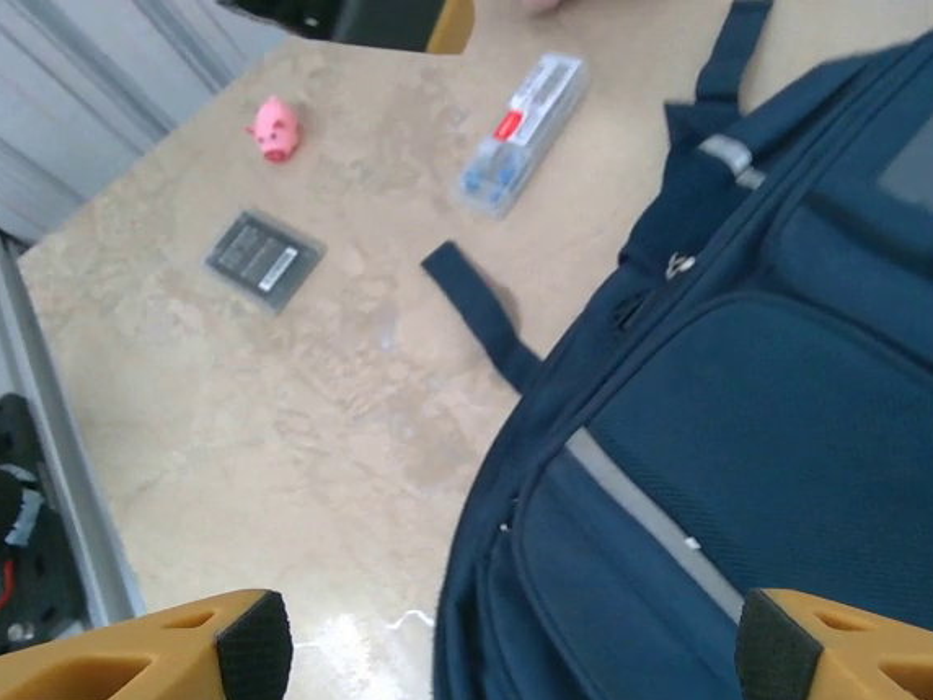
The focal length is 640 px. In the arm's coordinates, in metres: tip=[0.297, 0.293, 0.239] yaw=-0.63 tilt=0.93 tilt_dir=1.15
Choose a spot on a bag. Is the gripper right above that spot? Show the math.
Bag: at (775, 457)
Going straight down, the gripper lands at: (622, 656)
Offset right in the image ~ 0.059 m
Offset up in the image ~ 0.065 m
Image right, in the arm's axes = (cos(yaw), sin(yaw)) = (cos(-0.63), sin(-0.63)) = (0.808, -0.589)
Image up, in the arm's axes = (-sin(yaw), cos(yaw)) = (0.589, 0.808)
Move = offset right * image right + offset up * image up = 0.059 * (0.808, -0.589) + 0.065 * (0.589, 0.808) = (0.086, 0.018) m
Goal = tip + move = (0.297, 0.293) + (0.086, 0.018) = (0.383, 0.311) m
Length of the move = sqrt(0.086**2 + 0.018**2) = 0.088 m
Lined up (within 0.02 m)? 0.088 >= 0.02, so no
